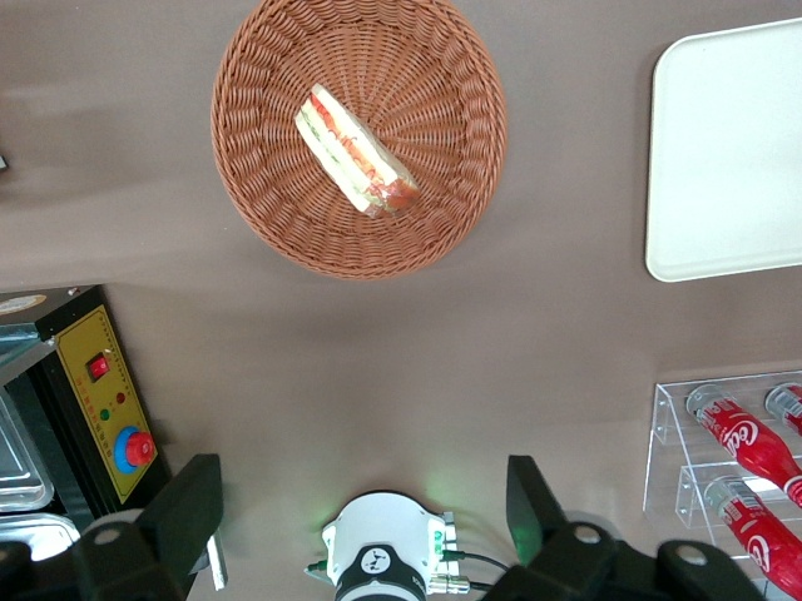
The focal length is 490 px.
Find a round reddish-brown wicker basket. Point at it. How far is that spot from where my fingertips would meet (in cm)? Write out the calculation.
Where the fingertips would meet: at (368, 462), depth ≈ 16.3 cm
Round reddish-brown wicker basket: at (271, 207), depth ≈ 53.2 cm
Forward = object depth - fingertip depth = 53.2 - 16.3 = 36.9 cm
Right of the fingertips ≈ -13.4 cm
Down from the fingertips ≈ -16.2 cm
Total distance = √(forward² + right² + down²) = √(36.9² + (-13.4)² + (-16.2)²) = 42.5 cm
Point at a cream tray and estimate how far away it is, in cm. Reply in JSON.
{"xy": [734, 149], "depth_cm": 53.4}
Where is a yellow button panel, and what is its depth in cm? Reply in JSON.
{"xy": [107, 401], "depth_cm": 58.4}
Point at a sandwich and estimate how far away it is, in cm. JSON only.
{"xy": [356, 154], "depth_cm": 44.2}
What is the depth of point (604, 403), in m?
0.67
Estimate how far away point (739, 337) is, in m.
0.63
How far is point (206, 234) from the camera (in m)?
0.57
